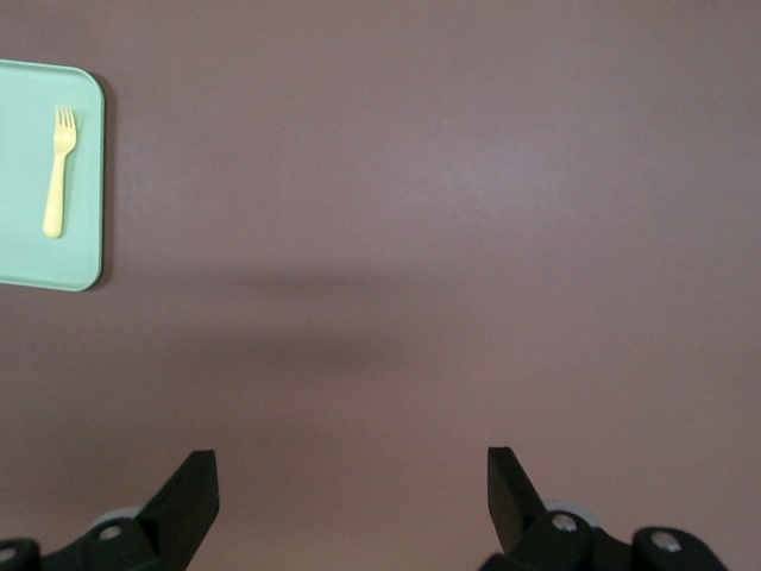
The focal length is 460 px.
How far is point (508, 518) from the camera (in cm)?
12.5
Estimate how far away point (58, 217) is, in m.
0.563
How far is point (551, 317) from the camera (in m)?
0.552
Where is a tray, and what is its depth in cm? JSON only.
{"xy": [64, 262], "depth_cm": 57.5}
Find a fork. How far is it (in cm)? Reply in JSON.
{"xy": [64, 137], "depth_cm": 54.6}
